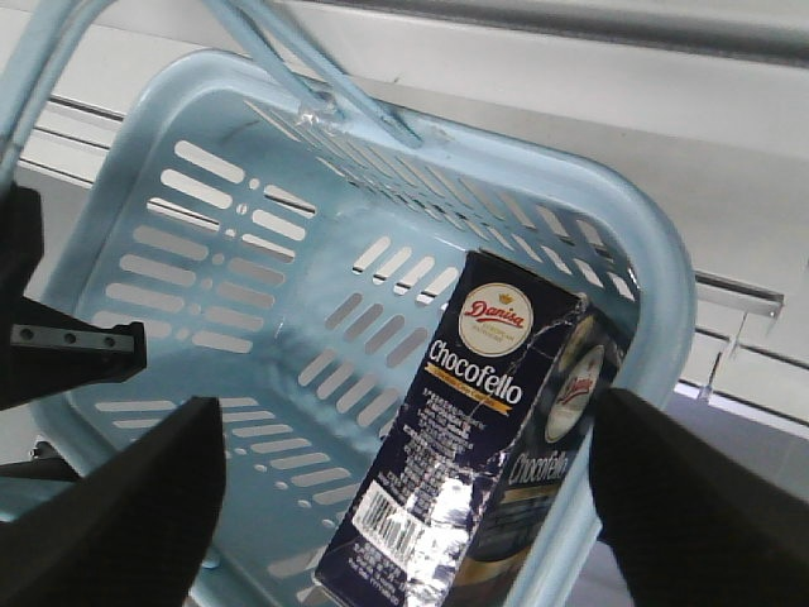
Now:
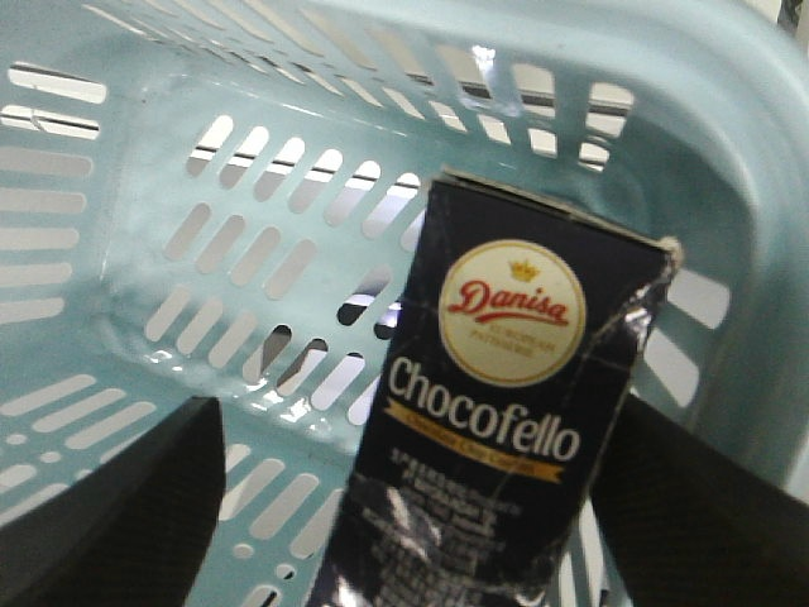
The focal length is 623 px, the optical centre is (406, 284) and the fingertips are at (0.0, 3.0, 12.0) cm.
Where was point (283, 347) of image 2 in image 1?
[389, 403]
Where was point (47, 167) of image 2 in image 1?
[268, 252]
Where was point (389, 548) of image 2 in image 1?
[413, 445]
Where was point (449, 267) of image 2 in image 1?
[468, 292]
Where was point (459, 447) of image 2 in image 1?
[457, 386]
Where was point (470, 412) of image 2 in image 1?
[465, 368]
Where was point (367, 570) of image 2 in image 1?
[399, 459]
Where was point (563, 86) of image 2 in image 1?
[566, 222]
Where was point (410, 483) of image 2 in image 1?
[429, 406]
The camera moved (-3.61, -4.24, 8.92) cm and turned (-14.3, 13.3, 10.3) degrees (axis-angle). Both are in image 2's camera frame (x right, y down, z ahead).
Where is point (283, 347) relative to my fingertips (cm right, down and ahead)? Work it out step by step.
Match in image 1: (389, 403)
Lens distortion: small
Corrected for the turn = (389, 403) rotated by (14.3, -13.3, -10.3) degrees = (250, 262)
Shift in y = 262 - 347 = -85 px
Pixels from centre = 262 - 284 = -22 px
Depth = (focal length × move down - pixels from centre × move ahead) / shift = (623 × (-4.24) - (-22) × 8.92) / (-85) = (-2641.52 - (-196.24)) / (-85) = -2445.28 / (-85) = 28.8 cm
Right of the camera = (x - centre x) × depth / focal length = (283 - 406) × 28.8 / 623 = -5.7 cm
Down from the camera = (y - centre y) × depth / focal length = (347 - 284) × 28.8 / 623 = 2.9 cm
Offset = (right, down, depth) - fingertips = (-5.7, 2.9, 28.8) - (0.0, 3.0, 12.0) = (-5.7, -0.1, 16.8) cm
Between the fingers? no
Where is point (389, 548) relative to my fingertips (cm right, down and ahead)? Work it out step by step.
Match in image 1: (413, 445)
Lens distortion: small
Corrected for the turn = (413, 445) rotated by (14.3, -13.3, -10.3) degrees = (283, 297)
Shift in y = 297 - 548 = -251 px
Pixels from centre = 297 - 284 = 13 px
Depth = (focal length × move down - pixels from centre × move ahead) / shift = (623 × (-4.24) - 13 × 8.92) / (-251) = (-2641.52 - 115.96) / (-251) = -2757.48 / (-251) = 11.0 cm
Right of the camera = (x - centre x) × depth / focal length = (389 - 406) × 11.0 / 623 = -0.3 cm
Down from the camera = (y - centre y) × depth / focal length = (548 - 284) × 11.0 / 623 = 4.7 cm
Offset = (right, down, depth) - fingertips = (-0.3, 4.7, 11.0) - (0.0, 3.0, 12.0) = (-0.3, 1.7, -1.0) cm
Between the fingers? maybe
